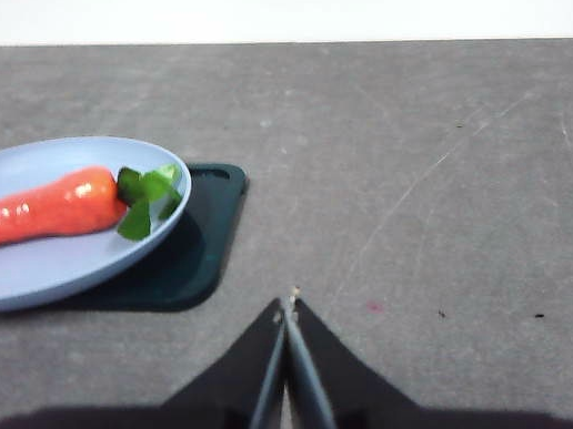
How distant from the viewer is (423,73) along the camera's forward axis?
0.600m

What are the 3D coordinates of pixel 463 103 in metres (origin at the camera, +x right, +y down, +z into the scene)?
(0.184, -0.115, 0.522)

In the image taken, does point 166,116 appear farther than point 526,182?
Yes

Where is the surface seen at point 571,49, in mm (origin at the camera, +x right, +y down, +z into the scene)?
(369, -215, 653)

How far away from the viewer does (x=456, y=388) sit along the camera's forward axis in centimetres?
24.3

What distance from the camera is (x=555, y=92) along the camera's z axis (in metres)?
0.536

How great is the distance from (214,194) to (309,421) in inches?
12.00

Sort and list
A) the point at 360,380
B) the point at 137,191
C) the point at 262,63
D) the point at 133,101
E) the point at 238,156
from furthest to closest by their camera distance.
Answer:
1. the point at 262,63
2. the point at 133,101
3. the point at 238,156
4. the point at 137,191
5. the point at 360,380

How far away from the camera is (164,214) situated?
32.9 cm

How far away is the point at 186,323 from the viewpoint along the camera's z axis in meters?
0.285

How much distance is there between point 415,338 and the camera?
26.9 cm

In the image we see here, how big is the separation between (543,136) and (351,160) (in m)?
0.176

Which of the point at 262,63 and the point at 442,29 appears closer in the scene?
the point at 262,63

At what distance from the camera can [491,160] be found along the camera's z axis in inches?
16.65

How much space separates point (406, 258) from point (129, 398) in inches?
7.21

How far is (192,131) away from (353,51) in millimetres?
300

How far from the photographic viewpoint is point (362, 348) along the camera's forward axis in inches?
10.44

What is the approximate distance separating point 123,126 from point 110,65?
0.674 feet

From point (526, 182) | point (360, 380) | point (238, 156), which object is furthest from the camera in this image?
point (238, 156)

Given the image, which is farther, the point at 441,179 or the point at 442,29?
the point at 442,29

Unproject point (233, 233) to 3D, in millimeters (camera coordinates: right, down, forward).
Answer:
(-37, 13, 354)

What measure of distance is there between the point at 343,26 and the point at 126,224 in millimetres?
524

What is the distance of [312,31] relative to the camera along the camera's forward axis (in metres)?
0.718
